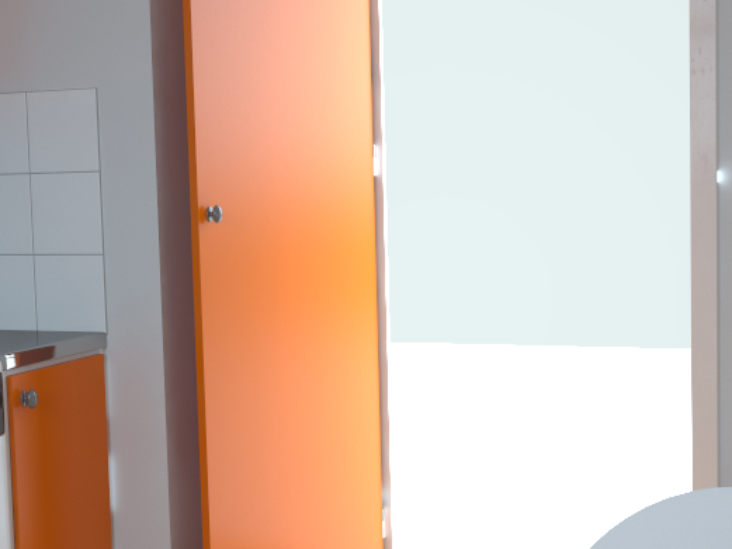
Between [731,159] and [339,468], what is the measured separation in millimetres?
1305

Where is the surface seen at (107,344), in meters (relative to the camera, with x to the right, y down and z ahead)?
(-0.59, 0.16, 2.84)

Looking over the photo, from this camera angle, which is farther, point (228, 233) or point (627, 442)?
point (627, 442)

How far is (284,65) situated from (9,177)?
70 cm

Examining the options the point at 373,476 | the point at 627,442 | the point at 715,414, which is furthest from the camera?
the point at 627,442

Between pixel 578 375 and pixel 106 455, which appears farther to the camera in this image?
pixel 578 375

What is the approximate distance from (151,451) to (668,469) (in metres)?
7.42

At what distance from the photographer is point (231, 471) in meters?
2.84

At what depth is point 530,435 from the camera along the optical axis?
11.0 metres

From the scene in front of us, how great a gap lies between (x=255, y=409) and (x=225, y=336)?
220mm

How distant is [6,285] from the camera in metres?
2.92

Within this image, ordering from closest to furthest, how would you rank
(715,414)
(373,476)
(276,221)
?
(276,221), (715,414), (373,476)

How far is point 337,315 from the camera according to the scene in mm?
3306

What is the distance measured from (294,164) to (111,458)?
0.83 m

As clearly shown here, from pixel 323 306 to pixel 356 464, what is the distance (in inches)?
18.8

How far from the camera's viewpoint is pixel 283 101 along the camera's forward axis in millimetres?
3036

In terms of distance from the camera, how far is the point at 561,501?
344 inches

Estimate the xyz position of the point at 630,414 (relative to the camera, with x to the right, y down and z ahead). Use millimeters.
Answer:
(2526, 1344, 11847)

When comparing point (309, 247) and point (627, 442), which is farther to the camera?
point (627, 442)

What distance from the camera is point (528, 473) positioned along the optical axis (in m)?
9.59

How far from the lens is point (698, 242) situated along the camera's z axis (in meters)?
3.21

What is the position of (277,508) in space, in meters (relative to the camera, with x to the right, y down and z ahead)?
(-0.21, 0.57, 3.03)

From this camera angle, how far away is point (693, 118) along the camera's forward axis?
319 centimetres
